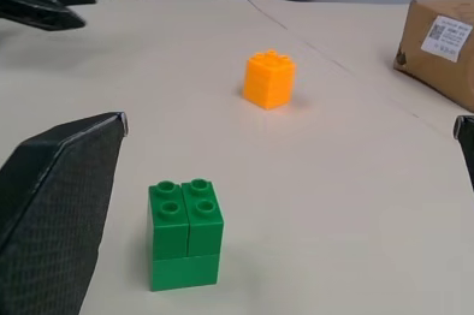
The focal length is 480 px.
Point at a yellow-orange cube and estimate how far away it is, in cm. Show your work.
Pixel: (270, 79)
Edges: (265, 108), (274, 50)
Size in pixels = sqrt((274 - 265)**2 + (108 - 50)**2) = 59 px
Real size ~ 5.3 cm
Distance = focal length * real size / size in pixels = 480 * 5.3 / 59 = 43.1 cm
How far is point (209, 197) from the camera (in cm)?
22.8
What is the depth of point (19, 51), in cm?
44.2
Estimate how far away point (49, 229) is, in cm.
6.7
